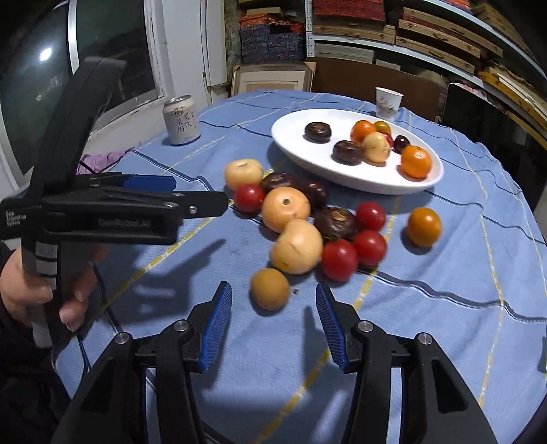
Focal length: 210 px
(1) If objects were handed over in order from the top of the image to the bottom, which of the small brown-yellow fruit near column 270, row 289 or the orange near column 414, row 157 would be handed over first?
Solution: The orange.
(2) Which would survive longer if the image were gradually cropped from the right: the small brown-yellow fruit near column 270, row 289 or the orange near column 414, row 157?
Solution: The small brown-yellow fruit.
